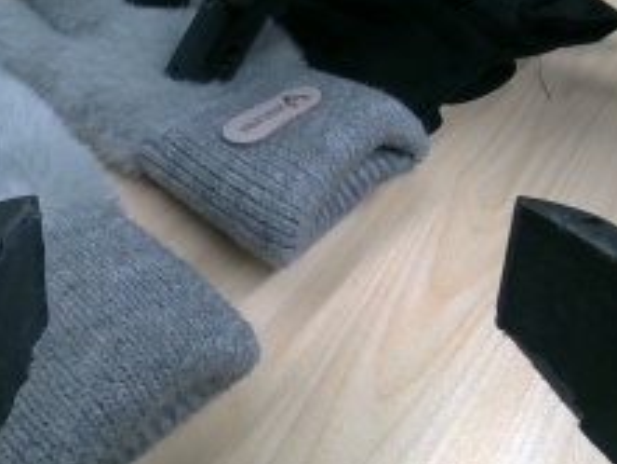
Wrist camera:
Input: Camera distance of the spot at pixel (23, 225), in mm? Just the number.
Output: 84
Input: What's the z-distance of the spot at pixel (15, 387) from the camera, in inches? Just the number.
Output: 3
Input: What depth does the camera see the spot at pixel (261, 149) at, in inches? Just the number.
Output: 7
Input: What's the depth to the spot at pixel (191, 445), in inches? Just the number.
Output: 6
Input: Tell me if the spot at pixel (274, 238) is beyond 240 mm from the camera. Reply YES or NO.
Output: NO
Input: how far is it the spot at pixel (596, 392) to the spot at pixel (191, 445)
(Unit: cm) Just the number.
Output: 10
